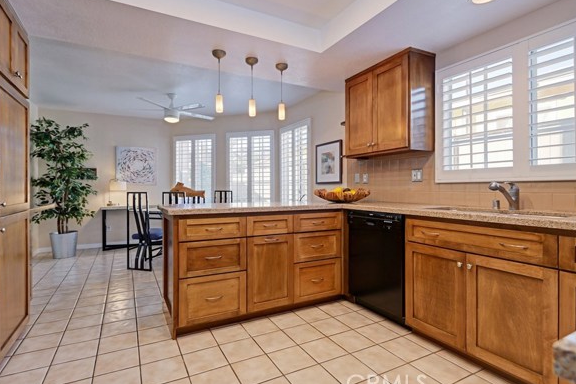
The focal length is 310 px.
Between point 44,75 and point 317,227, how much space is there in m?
3.83

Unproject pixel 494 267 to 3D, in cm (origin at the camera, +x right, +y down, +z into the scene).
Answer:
(115, 42, 177)

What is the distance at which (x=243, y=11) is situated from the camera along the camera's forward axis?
2.40 metres

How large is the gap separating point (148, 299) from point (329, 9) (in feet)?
10.1

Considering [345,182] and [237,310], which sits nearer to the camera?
[237,310]

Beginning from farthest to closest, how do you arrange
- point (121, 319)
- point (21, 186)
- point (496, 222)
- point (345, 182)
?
point (345, 182)
point (121, 319)
point (21, 186)
point (496, 222)

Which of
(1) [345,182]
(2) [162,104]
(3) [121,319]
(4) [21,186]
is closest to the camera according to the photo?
(4) [21,186]

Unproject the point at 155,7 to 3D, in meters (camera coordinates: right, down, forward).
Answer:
(-0.90, -1.26, 2.07)

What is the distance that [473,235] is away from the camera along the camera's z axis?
1.87 meters

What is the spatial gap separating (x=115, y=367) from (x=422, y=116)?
293 centimetres

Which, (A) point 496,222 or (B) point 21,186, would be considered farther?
(B) point 21,186

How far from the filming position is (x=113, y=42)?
248 cm

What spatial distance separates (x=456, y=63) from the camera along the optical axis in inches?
103

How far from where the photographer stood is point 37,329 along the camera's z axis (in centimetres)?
235

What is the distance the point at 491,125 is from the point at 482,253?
43.3 inches

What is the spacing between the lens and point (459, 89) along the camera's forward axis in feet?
8.47

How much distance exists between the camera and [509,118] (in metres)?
2.26

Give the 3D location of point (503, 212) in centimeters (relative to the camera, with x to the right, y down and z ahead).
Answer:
(145, 14, 213)

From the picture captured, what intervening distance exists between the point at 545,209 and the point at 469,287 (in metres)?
0.80

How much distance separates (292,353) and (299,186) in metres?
3.20

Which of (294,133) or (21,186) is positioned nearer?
(21,186)

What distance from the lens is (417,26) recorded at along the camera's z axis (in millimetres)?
2312

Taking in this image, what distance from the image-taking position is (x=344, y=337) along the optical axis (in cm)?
226
